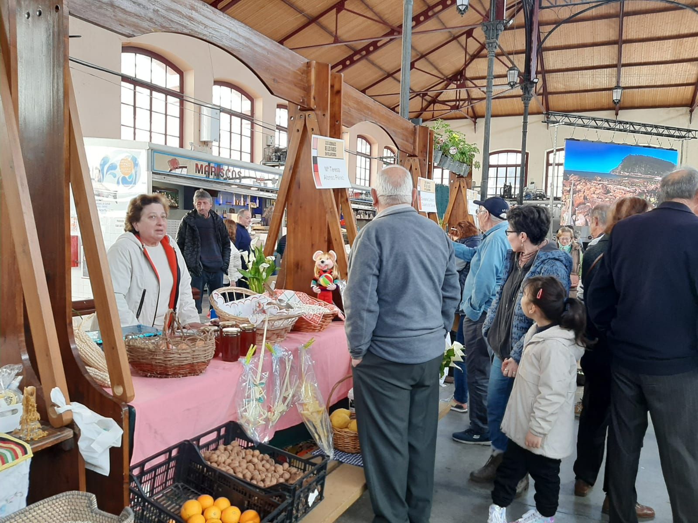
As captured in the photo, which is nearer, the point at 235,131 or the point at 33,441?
the point at 33,441

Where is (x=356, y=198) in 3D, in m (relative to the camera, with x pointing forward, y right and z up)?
(15.66, 0.23, 1.91)

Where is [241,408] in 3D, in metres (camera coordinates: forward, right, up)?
(2.25, -0.47, -0.64)

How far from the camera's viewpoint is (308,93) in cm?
335

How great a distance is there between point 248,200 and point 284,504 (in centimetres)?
1030

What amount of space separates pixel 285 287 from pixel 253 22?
1048cm

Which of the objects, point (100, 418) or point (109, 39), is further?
point (109, 39)

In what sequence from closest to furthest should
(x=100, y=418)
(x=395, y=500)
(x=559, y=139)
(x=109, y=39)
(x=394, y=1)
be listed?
(x=100, y=418), (x=395, y=500), (x=109, y=39), (x=394, y=1), (x=559, y=139)

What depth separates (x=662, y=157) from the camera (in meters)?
16.1

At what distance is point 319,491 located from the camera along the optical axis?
85.3 inches

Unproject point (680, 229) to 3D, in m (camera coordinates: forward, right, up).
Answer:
(2.07, 1.31, 0.13)

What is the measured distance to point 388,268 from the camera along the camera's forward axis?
217 centimetres

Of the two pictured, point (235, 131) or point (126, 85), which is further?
point (235, 131)

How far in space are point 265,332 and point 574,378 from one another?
4.66 ft

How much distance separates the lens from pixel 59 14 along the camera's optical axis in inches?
67.3

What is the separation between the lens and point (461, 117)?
21766 mm

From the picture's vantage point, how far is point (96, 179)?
7398 mm

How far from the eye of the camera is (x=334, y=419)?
2869 millimetres

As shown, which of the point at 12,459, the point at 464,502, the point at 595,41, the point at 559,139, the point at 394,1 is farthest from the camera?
the point at 559,139

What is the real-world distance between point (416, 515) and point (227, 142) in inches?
501

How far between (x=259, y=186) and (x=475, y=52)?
453 inches

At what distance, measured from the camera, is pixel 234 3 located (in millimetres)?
11133

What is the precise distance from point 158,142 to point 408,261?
1095cm
